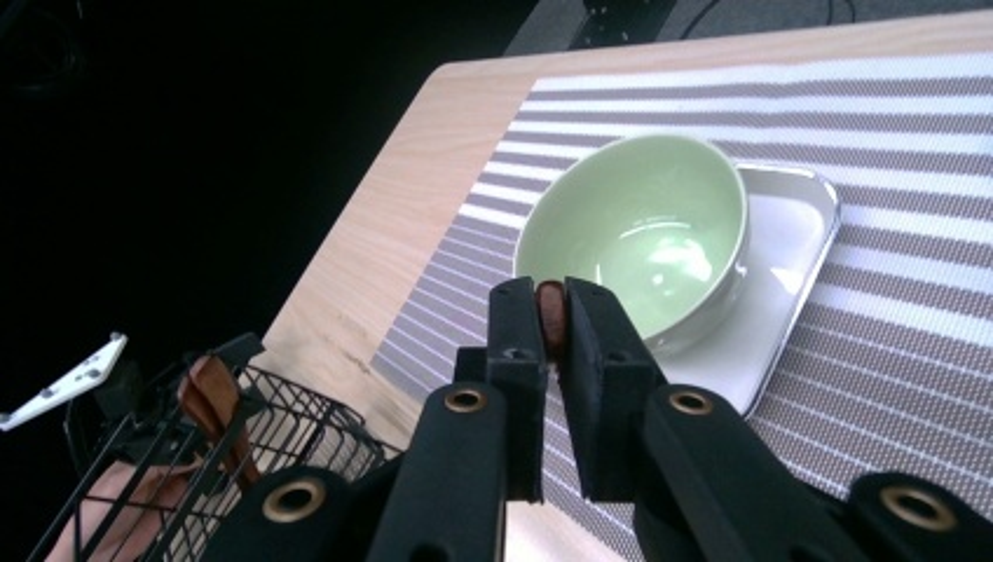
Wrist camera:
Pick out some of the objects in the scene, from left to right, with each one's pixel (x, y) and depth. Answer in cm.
- light green bowl: [659, 221], 29.9 cm
- white rectangular tray: [795, 214], 27.0 cm
- striped placemat: [886, 364], 21.8 cm

